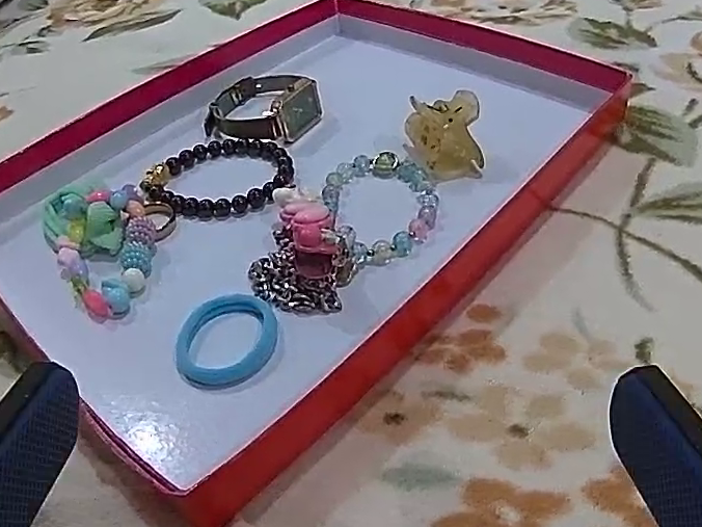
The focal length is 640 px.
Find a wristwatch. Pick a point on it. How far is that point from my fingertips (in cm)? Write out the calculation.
Where the fingertips would meet: pixel (345, 357), depth: about 12.9 cm
Wristwatch: pixel (295, 109), depth: about 32.5 cm
Forward = object depth - fingertip depth = 32.5 - 12.9 = 19.6 cm
Right of the fingertips: about -2.4 cm
Down from the fingertips: about -7.3 cm
Total distance = sqrt(forward^2 + right^2 + down^2) = sqrt(19.6^2 + (-2.4)^2 + (-7.3)^2) = 21.1 cm
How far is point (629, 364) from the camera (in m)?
0.18
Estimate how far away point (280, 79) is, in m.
0.37
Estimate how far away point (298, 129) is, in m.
0.33
